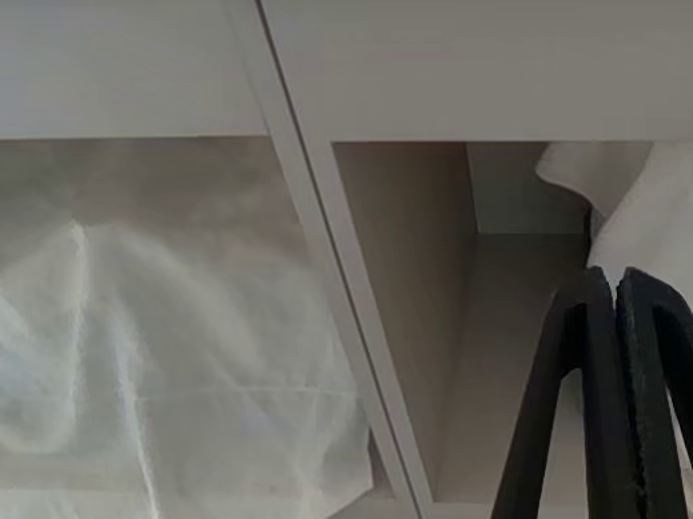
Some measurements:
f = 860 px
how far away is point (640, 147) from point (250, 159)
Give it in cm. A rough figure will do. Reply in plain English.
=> ~34 cm
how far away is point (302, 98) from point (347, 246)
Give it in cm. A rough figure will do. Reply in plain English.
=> ~11 cm
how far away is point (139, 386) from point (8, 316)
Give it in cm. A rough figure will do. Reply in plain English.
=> ~12 cm
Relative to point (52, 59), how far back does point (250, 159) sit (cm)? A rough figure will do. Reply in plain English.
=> That's about 29 cm.
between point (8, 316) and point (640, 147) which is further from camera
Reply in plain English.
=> Point (8, 316) is more distant.
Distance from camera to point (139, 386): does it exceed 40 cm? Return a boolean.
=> true
